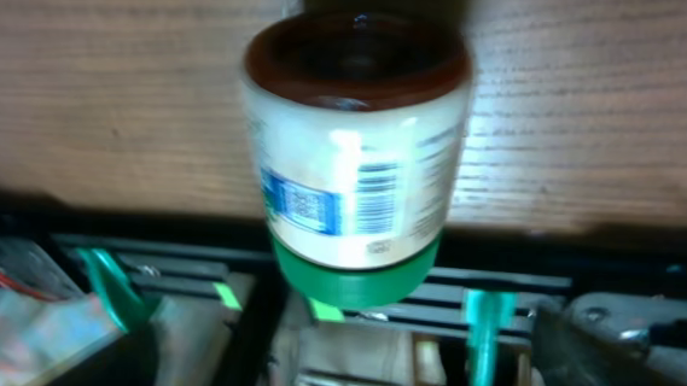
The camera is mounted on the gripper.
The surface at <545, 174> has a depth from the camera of 16.0 centimeters.
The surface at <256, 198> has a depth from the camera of 20.7 centimeters.
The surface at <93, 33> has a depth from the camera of 16.2 centimeters.
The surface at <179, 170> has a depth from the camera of 20.6 centimeters.
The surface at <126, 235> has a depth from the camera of 23.2 centimeters.
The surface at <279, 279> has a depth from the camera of 21.4 centimeters.
